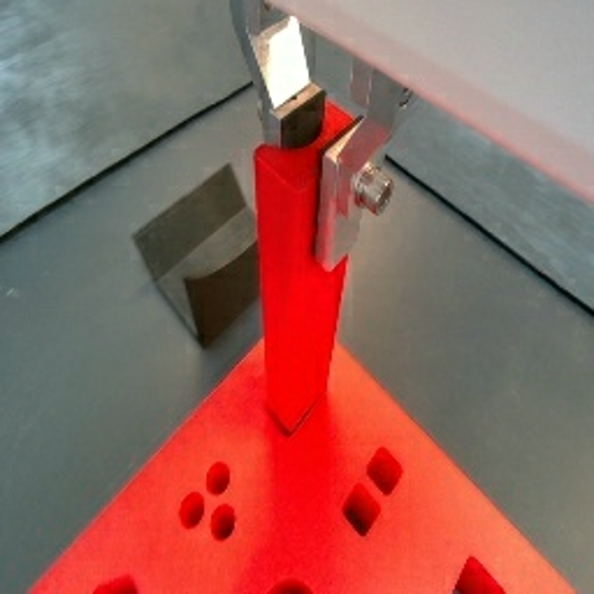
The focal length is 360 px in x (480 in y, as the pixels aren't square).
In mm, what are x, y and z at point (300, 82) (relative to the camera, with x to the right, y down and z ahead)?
(4, -57, 127)

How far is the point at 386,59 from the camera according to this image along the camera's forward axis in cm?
7.8

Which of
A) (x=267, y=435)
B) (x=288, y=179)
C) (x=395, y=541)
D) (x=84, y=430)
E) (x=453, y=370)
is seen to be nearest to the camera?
(x=288, y=179)

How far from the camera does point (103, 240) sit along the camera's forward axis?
38.6 centimetres

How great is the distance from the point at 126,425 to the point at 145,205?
0.655ft

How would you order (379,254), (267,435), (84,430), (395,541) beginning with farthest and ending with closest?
1. (379,254)
2. (84,430)
3. (267,435)
4. (395,541)

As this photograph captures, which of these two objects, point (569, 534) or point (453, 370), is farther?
point (453, 370)

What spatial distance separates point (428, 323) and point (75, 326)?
33.0cm

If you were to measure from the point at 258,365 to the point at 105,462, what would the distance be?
0.441 feet

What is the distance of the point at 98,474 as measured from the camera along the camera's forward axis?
0.274m

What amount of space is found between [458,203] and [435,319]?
0.126 meters

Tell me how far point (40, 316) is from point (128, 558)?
220 millimetres

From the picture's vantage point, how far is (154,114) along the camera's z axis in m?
0.461

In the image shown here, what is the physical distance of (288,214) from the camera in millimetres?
133

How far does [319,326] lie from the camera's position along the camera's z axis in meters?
0.189

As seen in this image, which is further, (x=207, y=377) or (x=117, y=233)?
(x=117, y=233)

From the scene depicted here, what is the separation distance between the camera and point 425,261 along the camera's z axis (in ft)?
1.237

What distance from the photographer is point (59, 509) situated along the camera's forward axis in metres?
0.262

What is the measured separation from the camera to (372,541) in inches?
8.28

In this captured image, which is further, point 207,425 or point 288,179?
point 207,425

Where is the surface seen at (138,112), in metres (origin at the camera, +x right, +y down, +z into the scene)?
(-0.189, -0.175, 0.450)

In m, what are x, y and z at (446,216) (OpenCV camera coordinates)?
(0.176, -0.070, 0.407)

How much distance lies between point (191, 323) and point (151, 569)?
164mm
